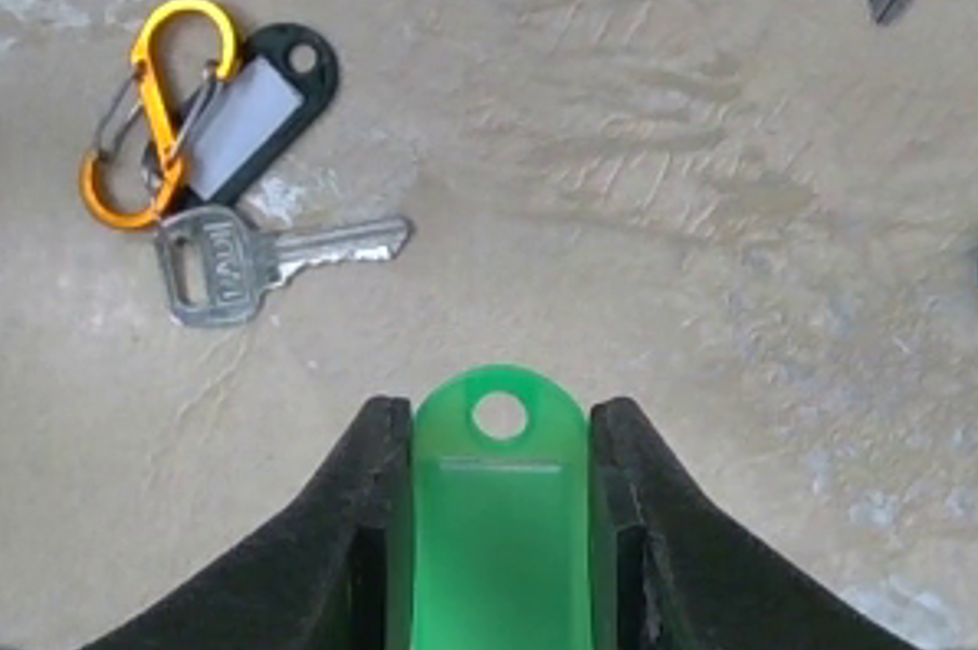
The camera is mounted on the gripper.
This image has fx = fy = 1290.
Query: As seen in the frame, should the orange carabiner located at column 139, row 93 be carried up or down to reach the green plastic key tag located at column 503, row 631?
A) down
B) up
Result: A
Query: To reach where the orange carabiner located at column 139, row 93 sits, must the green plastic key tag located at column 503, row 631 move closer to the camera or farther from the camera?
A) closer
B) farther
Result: B
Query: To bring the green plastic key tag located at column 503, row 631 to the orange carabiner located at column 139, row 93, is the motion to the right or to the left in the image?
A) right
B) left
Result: B
